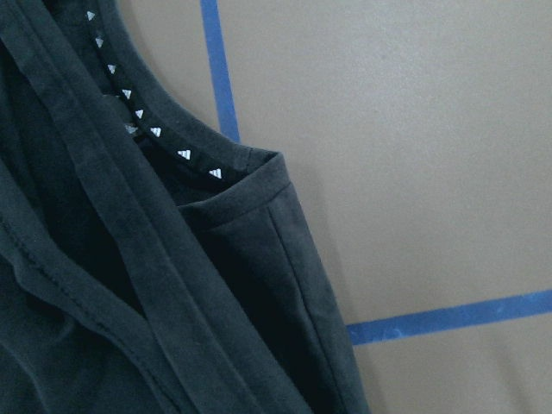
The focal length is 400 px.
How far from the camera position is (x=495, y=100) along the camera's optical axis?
203 mm

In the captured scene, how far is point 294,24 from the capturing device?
0.740 feet

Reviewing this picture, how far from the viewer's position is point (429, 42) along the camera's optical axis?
0.214m

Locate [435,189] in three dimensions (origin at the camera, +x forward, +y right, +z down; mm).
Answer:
(197, 78, -8)

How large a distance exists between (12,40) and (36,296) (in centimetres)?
14.9

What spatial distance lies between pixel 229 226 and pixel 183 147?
50 millimetres

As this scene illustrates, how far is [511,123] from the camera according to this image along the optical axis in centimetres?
20.0

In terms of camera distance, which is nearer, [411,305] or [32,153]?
[411,305]

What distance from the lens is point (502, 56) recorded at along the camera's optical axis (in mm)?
208

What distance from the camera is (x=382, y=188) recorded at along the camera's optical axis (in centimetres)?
19.9

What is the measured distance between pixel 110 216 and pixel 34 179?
0.051 metres

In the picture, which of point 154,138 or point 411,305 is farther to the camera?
point 154,138

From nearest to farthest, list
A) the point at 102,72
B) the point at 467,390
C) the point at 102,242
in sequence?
the point at 467,390, the point at 102,242, the point at 102,72

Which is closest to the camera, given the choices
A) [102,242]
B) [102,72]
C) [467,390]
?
[467,390]

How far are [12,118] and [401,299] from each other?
22.3cm

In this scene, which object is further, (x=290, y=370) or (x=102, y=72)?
(x=102, y=72)

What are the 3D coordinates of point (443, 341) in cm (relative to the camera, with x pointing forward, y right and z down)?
(18.1, 7.5, 6.2)

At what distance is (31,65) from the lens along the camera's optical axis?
221 millimetres

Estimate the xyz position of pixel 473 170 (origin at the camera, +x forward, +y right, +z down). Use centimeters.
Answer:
(19.7, 9.7, -1.7)

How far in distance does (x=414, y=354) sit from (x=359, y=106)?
0.410 feet

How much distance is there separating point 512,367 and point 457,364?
0.024 m

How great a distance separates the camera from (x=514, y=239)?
188mm

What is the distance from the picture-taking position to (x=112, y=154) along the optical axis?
0.200 m
